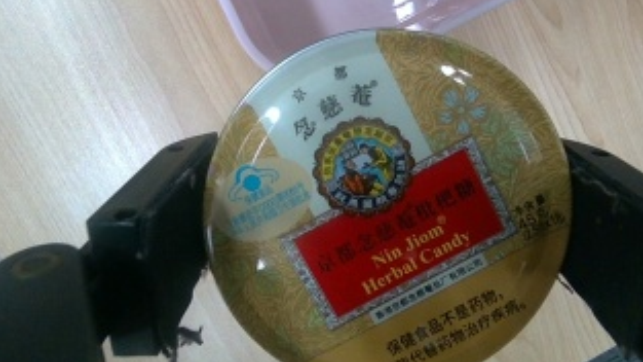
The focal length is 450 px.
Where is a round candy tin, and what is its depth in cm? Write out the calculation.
Position in the image: (387, 200)
Edges: (206, 209), (570, 209)
Size in pixels = 570 - 206 = 364 px
Actual size ≈ 6.5 cm
Depth = focal length × actual size / size in pixels = 450 × 6.5 / 364 = 8.0 cm
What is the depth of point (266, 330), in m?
0.079
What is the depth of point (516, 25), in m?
0.273
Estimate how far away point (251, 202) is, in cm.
7.6
